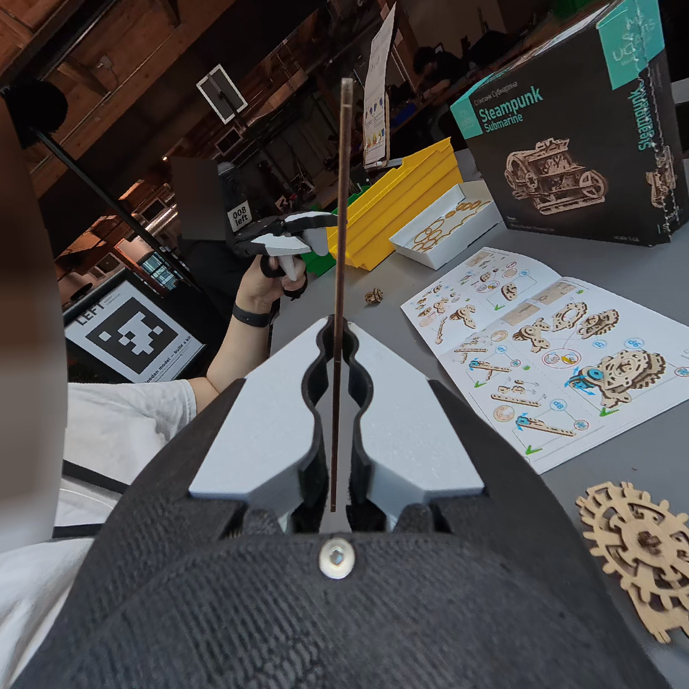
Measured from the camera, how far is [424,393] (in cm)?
8.9

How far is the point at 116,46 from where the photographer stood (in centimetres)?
372.3

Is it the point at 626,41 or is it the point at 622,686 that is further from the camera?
the point at 626,41

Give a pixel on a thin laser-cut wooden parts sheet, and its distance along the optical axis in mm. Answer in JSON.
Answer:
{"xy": [339, 225], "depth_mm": 116}

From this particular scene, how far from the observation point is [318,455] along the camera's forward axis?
0.243ft

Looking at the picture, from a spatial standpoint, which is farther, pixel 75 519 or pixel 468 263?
pixel 468 263

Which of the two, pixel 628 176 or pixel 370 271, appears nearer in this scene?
pixel 628 176

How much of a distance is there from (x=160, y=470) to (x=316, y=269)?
888 millimetres

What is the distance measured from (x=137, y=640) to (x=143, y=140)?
587.1 centimetres

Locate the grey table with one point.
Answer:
[629,474]

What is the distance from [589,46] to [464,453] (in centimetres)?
28.3

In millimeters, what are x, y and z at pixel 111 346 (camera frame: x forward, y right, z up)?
(782, -597, -5)

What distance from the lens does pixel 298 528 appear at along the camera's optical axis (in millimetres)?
253

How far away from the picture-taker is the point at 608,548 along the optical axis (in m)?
0.137

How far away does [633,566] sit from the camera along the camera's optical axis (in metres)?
0.131

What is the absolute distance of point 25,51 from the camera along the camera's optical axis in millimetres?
2590

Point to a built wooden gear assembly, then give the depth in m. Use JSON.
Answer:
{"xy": [645, 553], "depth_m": 0.128}

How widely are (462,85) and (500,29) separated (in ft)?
10.571

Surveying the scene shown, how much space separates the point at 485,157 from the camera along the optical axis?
0.359 m

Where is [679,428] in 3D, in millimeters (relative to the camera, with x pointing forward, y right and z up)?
(168, 183, -46)
